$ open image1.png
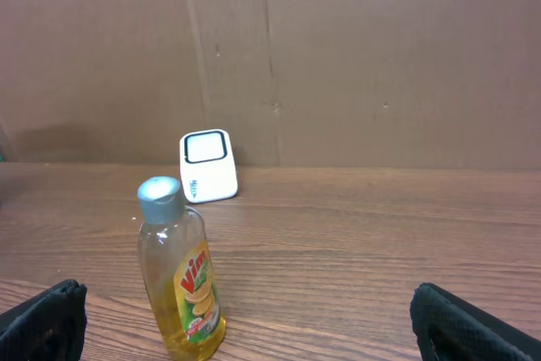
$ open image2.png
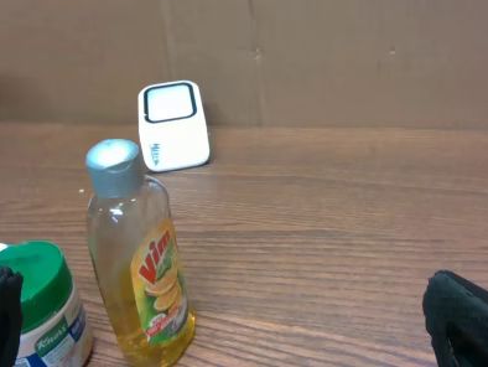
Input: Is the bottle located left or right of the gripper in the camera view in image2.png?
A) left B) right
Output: A) left
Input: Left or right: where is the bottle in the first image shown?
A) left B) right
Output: A) left
